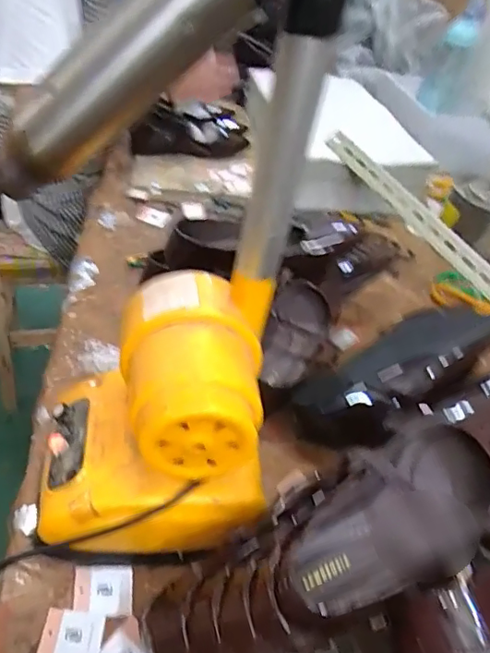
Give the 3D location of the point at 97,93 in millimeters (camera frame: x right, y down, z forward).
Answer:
(-92, -142, 313)

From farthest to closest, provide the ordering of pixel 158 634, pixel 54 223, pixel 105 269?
pixel 54 223 > pixel 105 269 > pixel 158 634

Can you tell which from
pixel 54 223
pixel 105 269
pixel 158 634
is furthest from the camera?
pixel 54 223

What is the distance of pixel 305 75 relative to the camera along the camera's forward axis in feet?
1.116

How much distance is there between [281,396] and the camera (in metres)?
0.609

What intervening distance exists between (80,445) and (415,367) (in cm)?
36.3

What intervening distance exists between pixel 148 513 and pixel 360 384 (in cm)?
27.9

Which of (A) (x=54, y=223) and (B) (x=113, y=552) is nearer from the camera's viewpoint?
(B) (x=113, y=552)

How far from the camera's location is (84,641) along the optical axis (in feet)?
1.315

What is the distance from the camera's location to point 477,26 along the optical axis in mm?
1297

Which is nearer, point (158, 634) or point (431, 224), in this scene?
point (158, 634)

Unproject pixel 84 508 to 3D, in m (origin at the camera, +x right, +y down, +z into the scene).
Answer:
(-0.142, 0.161, 0.435)

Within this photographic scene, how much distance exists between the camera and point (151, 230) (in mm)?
874

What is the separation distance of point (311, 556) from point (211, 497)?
105 mm

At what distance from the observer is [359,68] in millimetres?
1542

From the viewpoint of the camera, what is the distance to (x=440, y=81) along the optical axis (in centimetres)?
139.7

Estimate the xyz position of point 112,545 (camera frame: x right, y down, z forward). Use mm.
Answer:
(-119, 194, 440)

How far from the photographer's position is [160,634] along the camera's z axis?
381 millimetres

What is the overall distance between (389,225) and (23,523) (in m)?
0.836

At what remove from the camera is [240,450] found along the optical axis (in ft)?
1.333

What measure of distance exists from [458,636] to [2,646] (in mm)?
336

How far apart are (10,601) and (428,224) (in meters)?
0.740

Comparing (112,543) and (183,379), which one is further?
(112,543)
